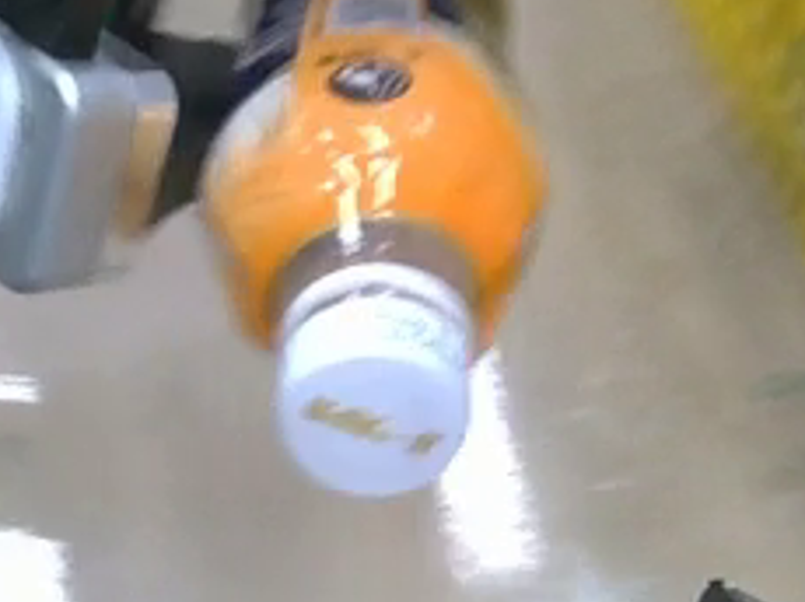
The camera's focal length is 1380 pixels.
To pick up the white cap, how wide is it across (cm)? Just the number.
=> 2.8
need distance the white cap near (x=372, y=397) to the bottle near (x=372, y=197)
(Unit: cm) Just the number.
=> 3.8
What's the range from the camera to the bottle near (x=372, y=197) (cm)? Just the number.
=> 22.6
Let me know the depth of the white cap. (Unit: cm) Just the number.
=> 20.8
